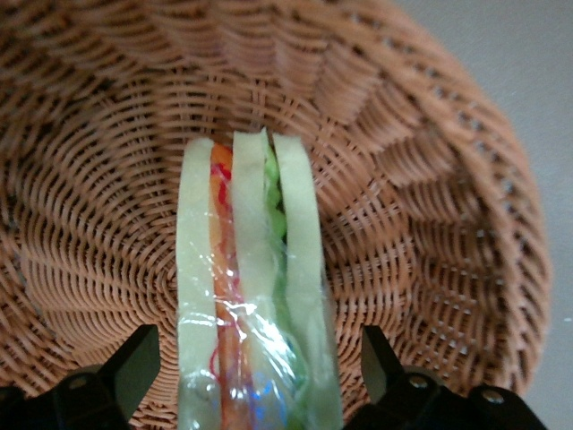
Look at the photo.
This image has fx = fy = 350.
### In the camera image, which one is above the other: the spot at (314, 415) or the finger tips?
The finger tips.

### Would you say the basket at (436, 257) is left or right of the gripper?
Right.

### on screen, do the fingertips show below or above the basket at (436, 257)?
Below.

